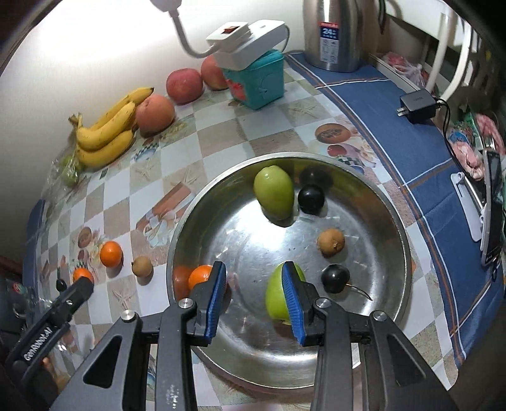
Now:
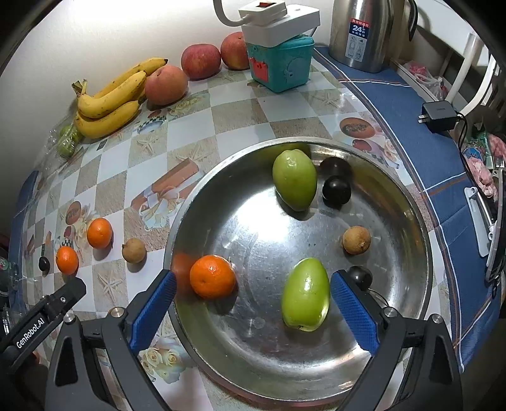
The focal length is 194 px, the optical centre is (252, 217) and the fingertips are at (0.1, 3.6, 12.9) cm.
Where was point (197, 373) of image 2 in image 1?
[202, 368]
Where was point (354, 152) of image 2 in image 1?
[324, 161]
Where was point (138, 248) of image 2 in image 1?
[145, 264]
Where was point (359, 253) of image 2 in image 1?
[334, 253]
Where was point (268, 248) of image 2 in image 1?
[253, 255]
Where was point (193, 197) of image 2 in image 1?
[186, 217]
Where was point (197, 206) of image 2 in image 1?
[190, 225]
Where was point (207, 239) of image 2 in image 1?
[201, 252]
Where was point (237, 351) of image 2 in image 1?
[233, 346]
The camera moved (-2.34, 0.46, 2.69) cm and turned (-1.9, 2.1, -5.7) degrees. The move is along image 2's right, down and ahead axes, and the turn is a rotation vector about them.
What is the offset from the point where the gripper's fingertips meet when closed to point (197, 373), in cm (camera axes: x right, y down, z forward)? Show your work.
Same point in image 1: (202, 368)
Lens distortion: too large to triangulate
Depth ≈ 13.6 cm
Right of the camera ≈ -5.2 cm
Down from the camera ≈ 14.9 cm
From the fingertips = (right, down, depth) - fingertips = (-5.2, 14.9, 13.6) - (0.1, 3.6, 12.9) = (-5.3, 11.3, 0.7) cm
Would closing now pinch that exact spot? no
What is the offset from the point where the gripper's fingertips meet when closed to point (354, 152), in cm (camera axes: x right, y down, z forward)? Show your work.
Same point in image 1: (324, 161)
Lens distortion: too large to triangulate
Depth ≈ 15.7 cm
Right of the camera ≈ 9.6 cm
Down from the camera ≈ -6.1 cm
From the fingertips = (right, down, depth) - fingertips = (9.6, -6.1, 15.7) - (0.1, 3.6, 12.9) = (9.5, -9.7, 2.8) cm
Would closing now pinch that exact spot? no
